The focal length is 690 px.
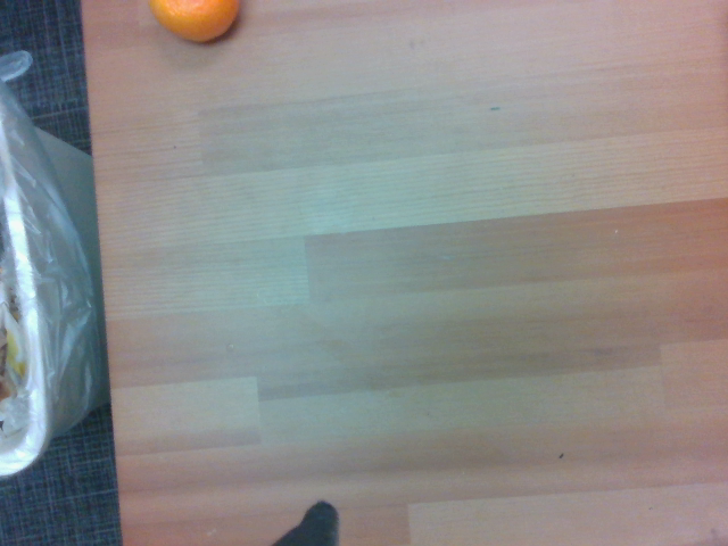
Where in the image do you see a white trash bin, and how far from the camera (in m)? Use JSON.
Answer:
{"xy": [25, 286], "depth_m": 0.474}

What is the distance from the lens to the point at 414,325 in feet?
1.329

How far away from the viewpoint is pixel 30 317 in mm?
473

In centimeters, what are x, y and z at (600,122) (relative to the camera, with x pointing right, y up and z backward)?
(13.6, 8.4, -40.4)

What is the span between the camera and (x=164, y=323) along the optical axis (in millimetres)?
410

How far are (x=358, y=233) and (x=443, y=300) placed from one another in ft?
0.208

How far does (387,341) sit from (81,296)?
0.824 ft

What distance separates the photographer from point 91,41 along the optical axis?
16.44 inches

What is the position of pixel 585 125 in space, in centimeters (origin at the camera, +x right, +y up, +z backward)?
(12.8, 8.2, -40.4)

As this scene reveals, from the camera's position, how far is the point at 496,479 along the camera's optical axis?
401 mm

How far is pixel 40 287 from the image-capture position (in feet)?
1.575

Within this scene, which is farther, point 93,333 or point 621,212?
point 93,333

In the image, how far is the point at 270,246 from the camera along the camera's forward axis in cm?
40.9

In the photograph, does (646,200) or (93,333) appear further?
(93,333)

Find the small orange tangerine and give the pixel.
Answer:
(196, 15)

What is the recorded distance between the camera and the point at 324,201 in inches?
16.09

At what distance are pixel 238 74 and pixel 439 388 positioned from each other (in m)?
0.221

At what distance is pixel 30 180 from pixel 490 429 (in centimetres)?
35.9
